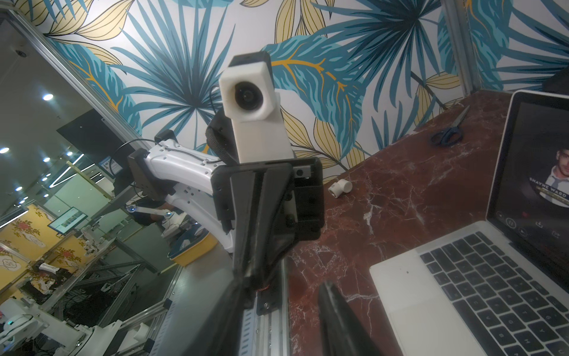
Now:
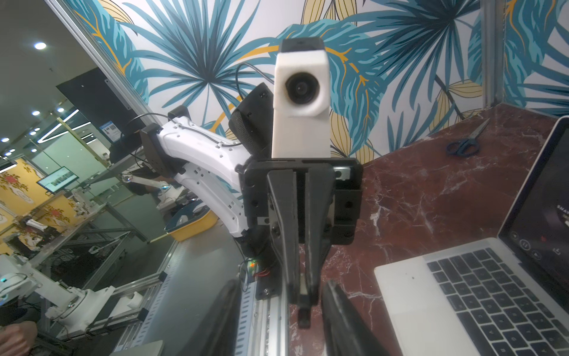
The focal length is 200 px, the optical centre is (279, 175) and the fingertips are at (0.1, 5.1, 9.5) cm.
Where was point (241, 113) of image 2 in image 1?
[213, 129]
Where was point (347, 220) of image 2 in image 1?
[312, 216]
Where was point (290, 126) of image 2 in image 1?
[247, 132]
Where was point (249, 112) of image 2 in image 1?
[220, 127]
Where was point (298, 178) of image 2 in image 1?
[257, 178]
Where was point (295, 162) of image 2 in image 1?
[258, 164]
